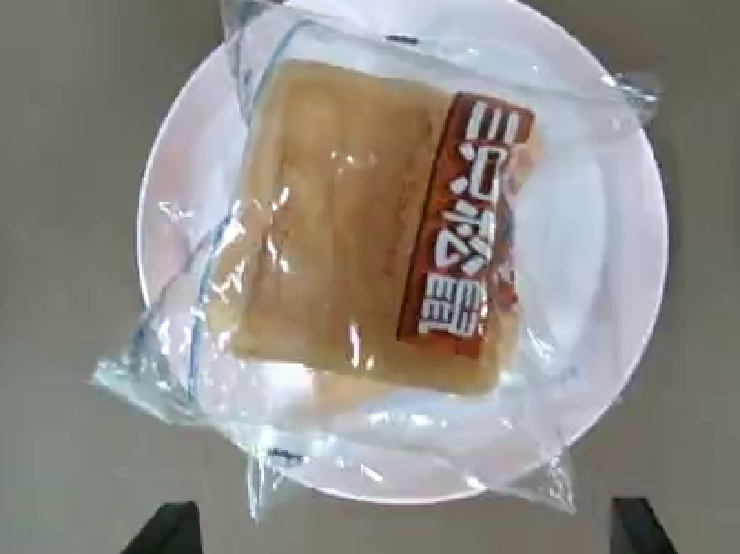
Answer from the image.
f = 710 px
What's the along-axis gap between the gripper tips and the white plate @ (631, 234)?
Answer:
0.100 m along the approach axis.
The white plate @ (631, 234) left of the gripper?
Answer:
no
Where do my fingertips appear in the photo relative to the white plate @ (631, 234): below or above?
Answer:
The fingertips appear below the white plate @ (631, 234) in the photo.
